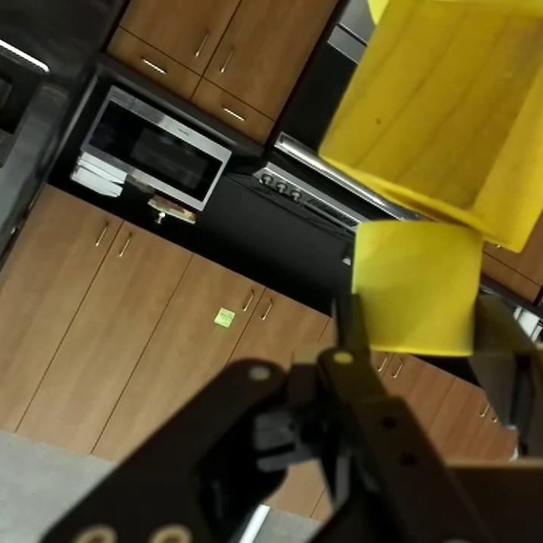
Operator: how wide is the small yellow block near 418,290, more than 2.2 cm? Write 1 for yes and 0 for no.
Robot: 1
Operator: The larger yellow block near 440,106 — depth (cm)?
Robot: 14.0 cm
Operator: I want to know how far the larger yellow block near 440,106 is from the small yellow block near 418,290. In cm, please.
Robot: 4.9 cm
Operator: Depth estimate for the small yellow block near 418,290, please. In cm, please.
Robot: 15.5 cm
